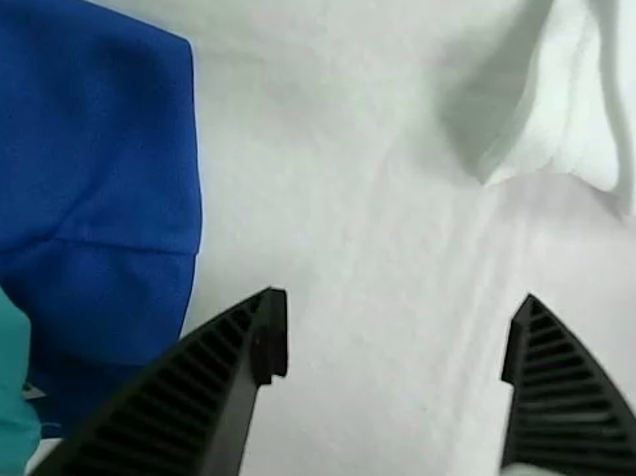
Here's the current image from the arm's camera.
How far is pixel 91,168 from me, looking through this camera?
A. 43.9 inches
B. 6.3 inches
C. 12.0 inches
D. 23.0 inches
B
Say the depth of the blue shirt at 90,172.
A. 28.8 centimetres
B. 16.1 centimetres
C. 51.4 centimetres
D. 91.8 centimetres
B
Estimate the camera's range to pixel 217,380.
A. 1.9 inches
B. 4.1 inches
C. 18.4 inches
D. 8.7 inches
B
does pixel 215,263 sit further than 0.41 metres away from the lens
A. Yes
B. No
B
